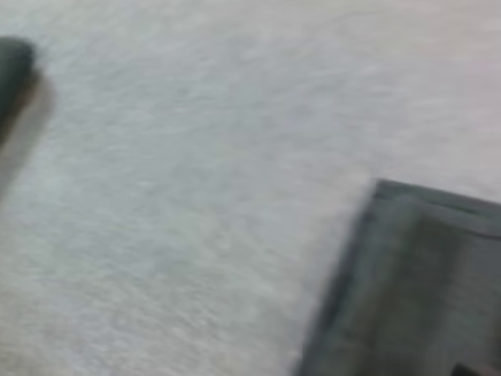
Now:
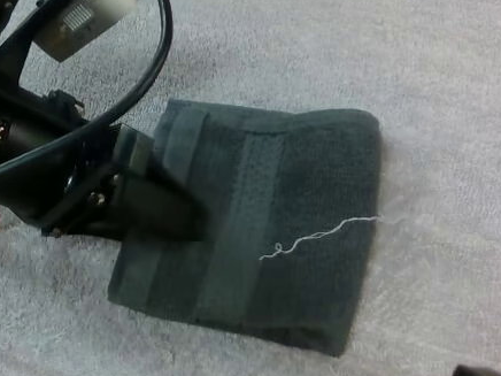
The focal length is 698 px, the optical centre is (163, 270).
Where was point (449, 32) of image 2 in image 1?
out of view
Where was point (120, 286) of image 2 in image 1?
out of view
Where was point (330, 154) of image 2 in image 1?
out of view
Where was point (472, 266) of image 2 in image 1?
out of view
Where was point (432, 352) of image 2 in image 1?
out of view
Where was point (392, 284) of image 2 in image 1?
out of view
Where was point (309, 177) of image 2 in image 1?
out of view
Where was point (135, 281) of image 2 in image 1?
out of view
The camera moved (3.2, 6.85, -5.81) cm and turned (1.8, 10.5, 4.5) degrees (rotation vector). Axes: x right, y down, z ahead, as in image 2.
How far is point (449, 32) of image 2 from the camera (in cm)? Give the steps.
In image 1: out of view, so can't triangulate
Estimated depth: about 46.0 cm
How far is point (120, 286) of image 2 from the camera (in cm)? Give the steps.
In image 1: out of view, so can't triangulate
Estimated depth: about 42.7 cm
